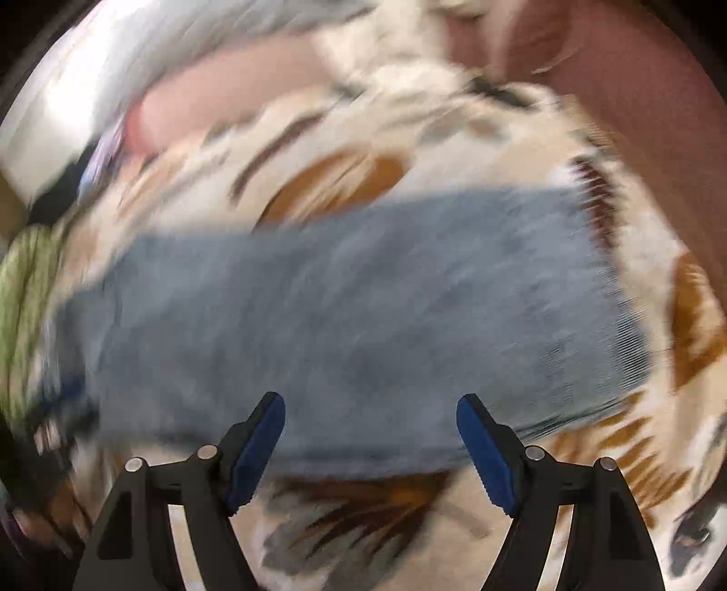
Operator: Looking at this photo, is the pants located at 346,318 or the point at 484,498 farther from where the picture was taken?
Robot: The pants located at 346,318.
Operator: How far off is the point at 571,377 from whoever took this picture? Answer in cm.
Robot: 14.8cm.
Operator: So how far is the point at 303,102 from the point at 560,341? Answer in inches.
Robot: 20.6in.
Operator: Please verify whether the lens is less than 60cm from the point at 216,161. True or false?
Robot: True.
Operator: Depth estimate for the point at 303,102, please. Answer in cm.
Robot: 37.8cm.
